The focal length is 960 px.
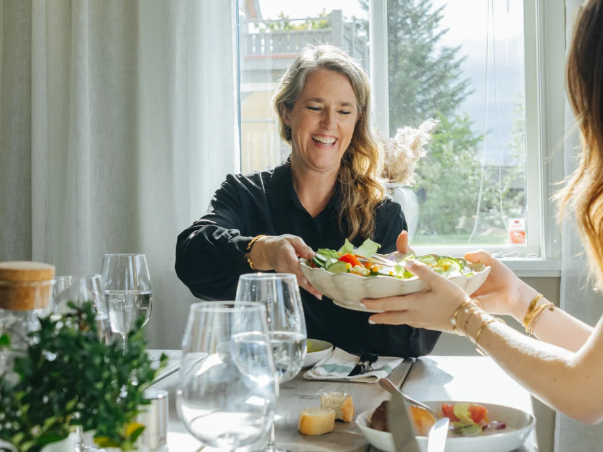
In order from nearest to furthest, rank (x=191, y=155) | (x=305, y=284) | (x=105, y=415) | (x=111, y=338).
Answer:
(x=105, y=415)
(x=111, y=338)
(x=305, y=284)
(x=191, y=155)

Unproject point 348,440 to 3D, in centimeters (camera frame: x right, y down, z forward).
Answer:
(7, 31, 139)

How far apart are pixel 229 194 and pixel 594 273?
119 cm

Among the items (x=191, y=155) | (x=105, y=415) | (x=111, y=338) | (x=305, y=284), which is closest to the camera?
(x=105, y=415)

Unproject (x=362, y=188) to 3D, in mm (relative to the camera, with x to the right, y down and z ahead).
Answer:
(174, -109, 2743)

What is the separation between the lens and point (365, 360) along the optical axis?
76.2 inches

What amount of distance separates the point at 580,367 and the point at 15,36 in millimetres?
2606

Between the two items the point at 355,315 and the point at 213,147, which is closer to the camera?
the point at 355,315

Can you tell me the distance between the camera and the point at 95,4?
3.29m

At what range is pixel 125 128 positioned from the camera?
130 inches

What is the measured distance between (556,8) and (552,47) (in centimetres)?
13

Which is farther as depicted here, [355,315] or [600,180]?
[355,315]

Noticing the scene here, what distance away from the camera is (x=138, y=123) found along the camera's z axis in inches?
128

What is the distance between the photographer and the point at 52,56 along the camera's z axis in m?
3.31

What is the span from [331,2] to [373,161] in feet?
3.01

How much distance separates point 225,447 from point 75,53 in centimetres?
255

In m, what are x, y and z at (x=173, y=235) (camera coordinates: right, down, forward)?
(-0.43, 0.03, 3.23)

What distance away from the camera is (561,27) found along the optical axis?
3059 millimetres

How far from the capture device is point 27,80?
336 cm

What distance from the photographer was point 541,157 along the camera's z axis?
3.20 meters

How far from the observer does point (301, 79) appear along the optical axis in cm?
277

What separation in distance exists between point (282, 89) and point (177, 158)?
22.0 inches
